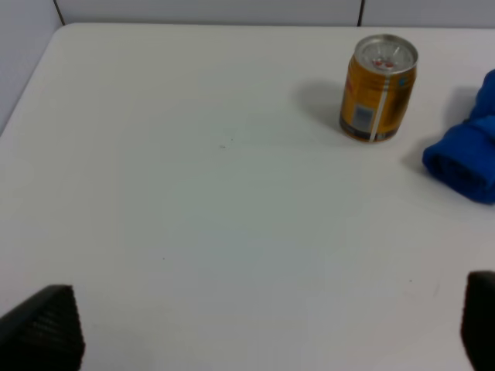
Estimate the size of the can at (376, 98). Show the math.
Actual span ≈ 10.9 cm
Opposite edges: (369, 142), (388, 34)
Apparent span = √((388 - 369)² + (142 - 34)²) = 110 px
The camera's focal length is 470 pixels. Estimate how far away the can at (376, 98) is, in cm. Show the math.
Depth = focal length × actual span / apparent span = 470 × 10.9 / 110 = 46.6 cm
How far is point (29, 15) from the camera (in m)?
0.572
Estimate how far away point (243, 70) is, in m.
0.582
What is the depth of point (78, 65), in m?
0.583
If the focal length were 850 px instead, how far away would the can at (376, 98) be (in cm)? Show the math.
Depth = focal length × actual span / apparent span = 850 × 10.9 / 110 = 84.2 cm
